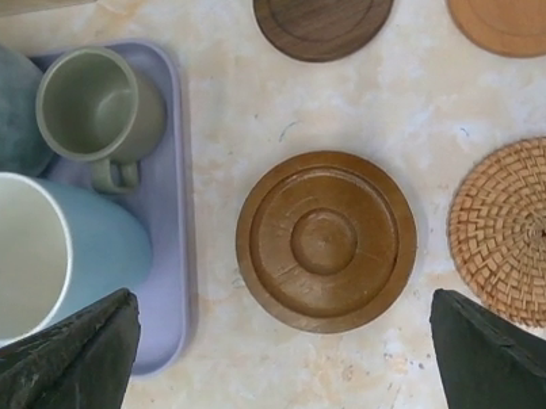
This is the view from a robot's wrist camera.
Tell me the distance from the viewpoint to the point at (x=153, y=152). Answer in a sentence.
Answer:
The z-distance from the camera to the point at (x=153, y=152) is 35.8 cm.
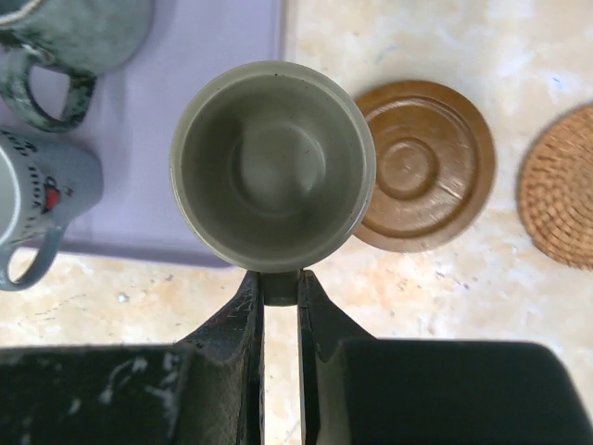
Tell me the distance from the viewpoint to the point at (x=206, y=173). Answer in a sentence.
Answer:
The z-distance from the camera to the point at (x=206, y=173) is 12.8 cm.
